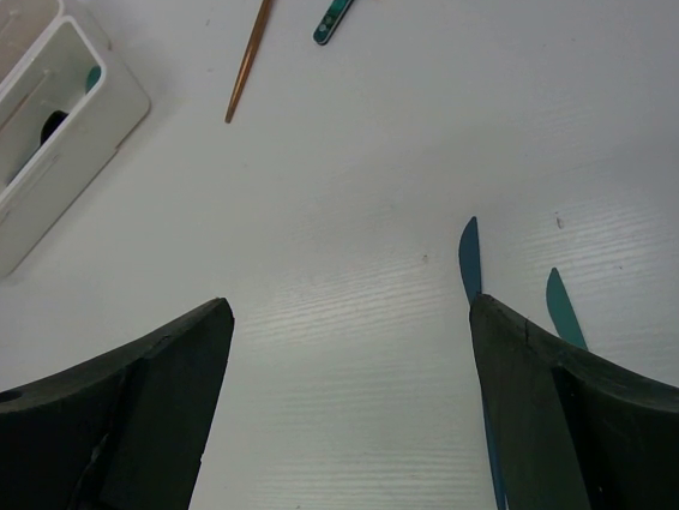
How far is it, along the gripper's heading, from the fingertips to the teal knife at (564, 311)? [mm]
Roughly 79mm.
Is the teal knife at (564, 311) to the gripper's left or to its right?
Pretty sure it's right.
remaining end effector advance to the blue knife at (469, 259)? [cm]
12cm more.
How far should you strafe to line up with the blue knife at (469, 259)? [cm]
8cm to the right, roughly.
